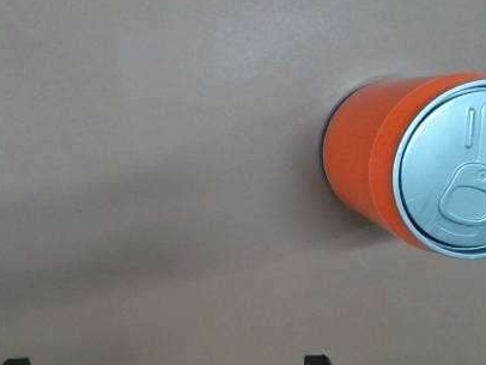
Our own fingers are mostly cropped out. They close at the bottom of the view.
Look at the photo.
### Before grasping the can at (448, 162), what lateral and vertical alignment move is needed? Reply in plain English.
About 9.4 inches right and 2.3 inches up.

### What forward advance puts the fingertips level with the can at (448, 162)? Reply in plain English.
10.2 inches in the pointing direction.

